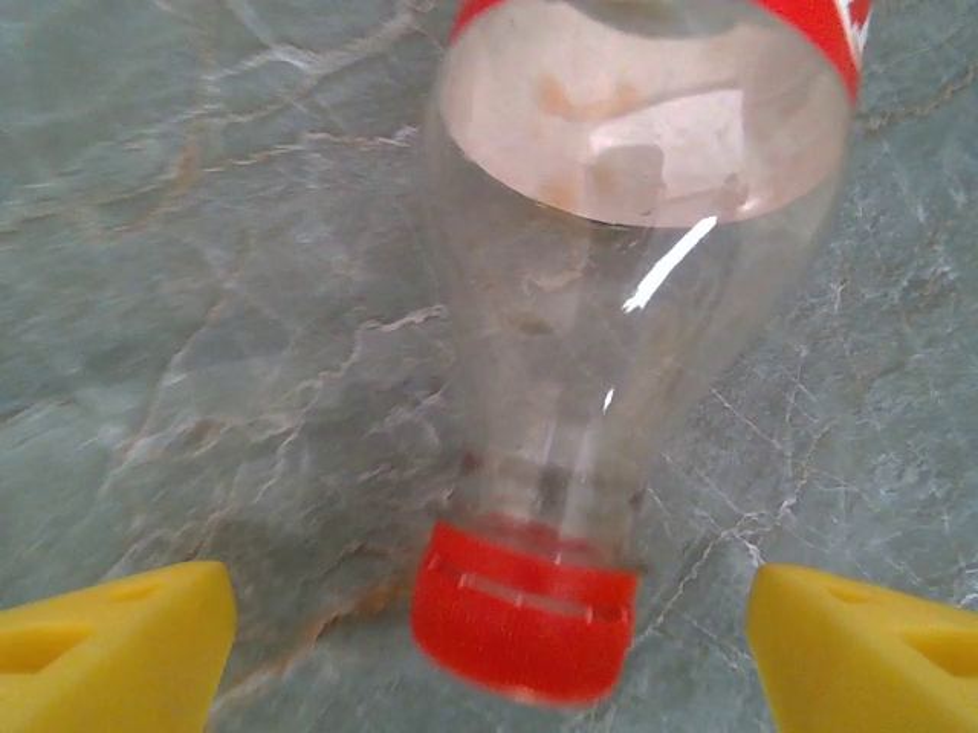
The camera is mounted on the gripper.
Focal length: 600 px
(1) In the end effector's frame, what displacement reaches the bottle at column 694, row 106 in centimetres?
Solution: right 2.6 cm; up 6.9 cm; forward 1.6 cm
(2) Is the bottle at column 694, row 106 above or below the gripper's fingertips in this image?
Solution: above
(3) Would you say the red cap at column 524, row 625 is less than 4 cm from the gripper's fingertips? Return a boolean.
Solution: true
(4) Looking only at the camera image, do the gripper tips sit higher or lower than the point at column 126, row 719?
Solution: higher
